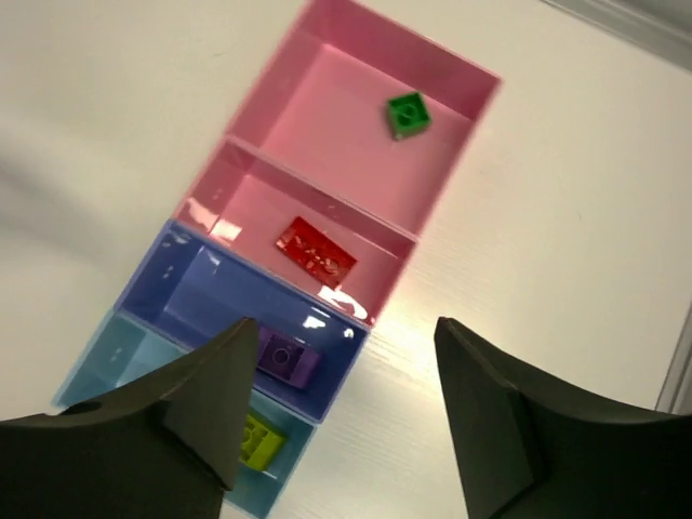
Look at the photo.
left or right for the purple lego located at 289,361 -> Left
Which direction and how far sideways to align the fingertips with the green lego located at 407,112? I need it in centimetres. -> Right by 5.4 cm
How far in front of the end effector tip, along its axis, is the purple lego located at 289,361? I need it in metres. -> 0.086 m
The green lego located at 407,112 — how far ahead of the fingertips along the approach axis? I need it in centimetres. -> 27.3 cm
